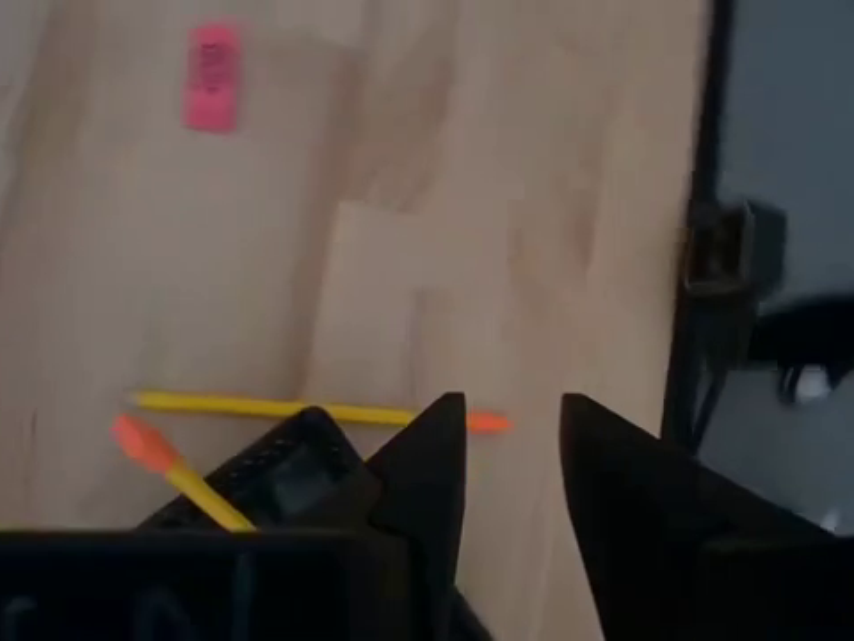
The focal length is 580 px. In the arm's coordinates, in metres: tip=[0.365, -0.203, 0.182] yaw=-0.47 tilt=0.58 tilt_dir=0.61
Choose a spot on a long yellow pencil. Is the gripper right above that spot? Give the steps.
Long yellow pencil: at (146, 446)
Spot straight below the gripper: (379, 421)
Error right in the picture ≈ -0.089 m
Error up in the picture ≈ -0.008 m
Picture right, in the arm's axes = (cos(yaw), sin(yaw)) = (cos(-0.47), sin(-0.47)) = (0.892, -0.453)
Picture up, in the arm's axes = (-sin(yaw), cos(yaw)) = (0.453, 0.892)
Move = error right × picture right + error up × picture up = -0.089 × (0.892, -0.453) + (-0.008) × (0.453, 0.892) = (-0.083, 0.033) m
Goal = tip + move = (0.365, -0.203) + (-0.083, 0.033) = (0.282, -0.170) m
Length of the move = √((-0.083)² + 0.033²) = 0.089 m
Lined up (within 0.02 m)? 0.089 ≥ 0.02, so no
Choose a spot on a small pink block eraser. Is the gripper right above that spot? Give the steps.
Small pink block eraser: at (212, 47)
Spot straight below the gripper: (379, 421)
Error right in the picture ≈ -0.086 m
Error up in the picture ≈ 0.175 m
Picture right, in the arm's axes = (cos(yaw), sin(yaw)) = (cos(-0.47), sin(-0.47)) = (0.892, -0.453)
Picture up, in the arm's axes = (-sin(yaw), cos(yaw)) = (0.453, 0.892)
Move = error right × picture right + error up × picture up = -0.086 × (0.892, -0.453) + 0.175 × (0.453, 0.892) = (0.003, 0.195) m
Goal = tip + move = (0.365, -0.203) + (0.003, 0.195) = (0.368, -0.008) m
Length of the move = √(0.003² + 0.195²) = 0.195 m
Lined up (within 0.02 m)? 0.195 ≥ 0.02, so no
